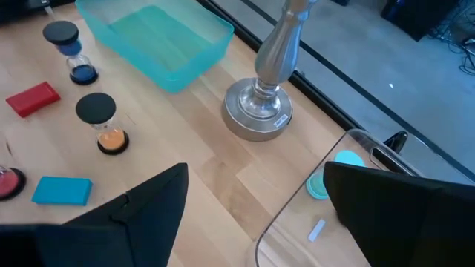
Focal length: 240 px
distance left right from fingers to the red plug block?
(a) right by 333 mm
(b) left by 333 mm

(b) left by 333 mm

How far off is the small sand timer @ (60, 30) from the fingertips in each gripper direction?
(a) left by 277 mm, down by 73 mm, forward by 295 mm
(b) right by 277 mm, up by 73 mm, forward by 295 mm
(c) left by 277 mm, up by 73 mm, forward by 295 mm
(d) right by 277 mm, down by 73 mm, forward by 295 mm

(c) left by 277 mm, up by 73 mm, forward by 295 mm

what's the forward distance to the red plug block from the fingertips along the gripper's pointing direction
(a) 559 mm
(b) 292 mm
(c) 1072 mm
(d) 152 mm

(b) 292 mm

